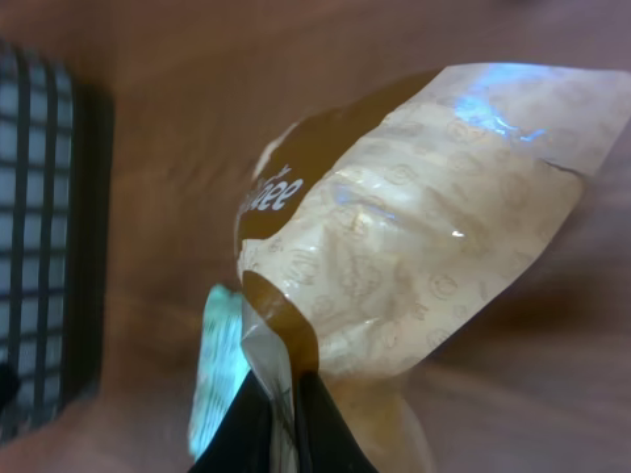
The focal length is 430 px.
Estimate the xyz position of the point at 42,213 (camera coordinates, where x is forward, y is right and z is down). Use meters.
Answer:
(0.355, -0.235, -0.020)

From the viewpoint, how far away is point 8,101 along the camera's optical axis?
1.087 feet

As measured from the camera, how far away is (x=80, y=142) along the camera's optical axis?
15.32 inches

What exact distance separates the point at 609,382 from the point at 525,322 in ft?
0.132

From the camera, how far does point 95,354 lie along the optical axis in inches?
16.54

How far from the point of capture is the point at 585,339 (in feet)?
0.643

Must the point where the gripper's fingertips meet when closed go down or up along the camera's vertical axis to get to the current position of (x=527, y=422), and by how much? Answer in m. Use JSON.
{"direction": "down", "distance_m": 0.055}

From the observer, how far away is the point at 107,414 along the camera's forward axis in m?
0.415

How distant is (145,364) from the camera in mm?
380

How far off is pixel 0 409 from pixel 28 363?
211 millimetres

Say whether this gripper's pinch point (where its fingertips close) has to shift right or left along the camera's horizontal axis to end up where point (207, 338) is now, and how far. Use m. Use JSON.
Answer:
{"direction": "left", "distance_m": 0.073}

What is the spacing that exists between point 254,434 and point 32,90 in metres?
0.396

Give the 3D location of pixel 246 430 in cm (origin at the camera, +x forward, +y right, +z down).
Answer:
(6.6, -1.1, 3.0)

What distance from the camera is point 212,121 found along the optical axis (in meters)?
0.334

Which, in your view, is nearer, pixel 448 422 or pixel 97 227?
pixel 448 422

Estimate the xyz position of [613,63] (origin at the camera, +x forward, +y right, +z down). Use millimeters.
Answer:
(192, 131, -76)

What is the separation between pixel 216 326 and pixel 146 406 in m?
0.148

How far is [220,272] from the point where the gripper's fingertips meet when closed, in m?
0.242

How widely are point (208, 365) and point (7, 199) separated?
21.5 centimetres

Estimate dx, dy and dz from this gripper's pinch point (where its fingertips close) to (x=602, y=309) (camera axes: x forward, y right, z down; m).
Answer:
(0.098, 0.131, -0.002)

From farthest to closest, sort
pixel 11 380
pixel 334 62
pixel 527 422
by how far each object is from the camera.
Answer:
pixel 334 62, pixel 527 422, pixel 11 380

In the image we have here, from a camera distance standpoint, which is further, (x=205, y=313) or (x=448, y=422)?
(x=205, y=313)

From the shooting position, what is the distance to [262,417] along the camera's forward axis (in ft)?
0.236

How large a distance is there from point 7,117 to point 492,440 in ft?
1.340

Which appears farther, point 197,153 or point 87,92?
point 87,92

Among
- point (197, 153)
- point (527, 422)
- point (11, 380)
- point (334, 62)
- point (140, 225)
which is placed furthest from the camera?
point (140, 225)

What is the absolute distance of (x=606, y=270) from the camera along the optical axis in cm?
19.2
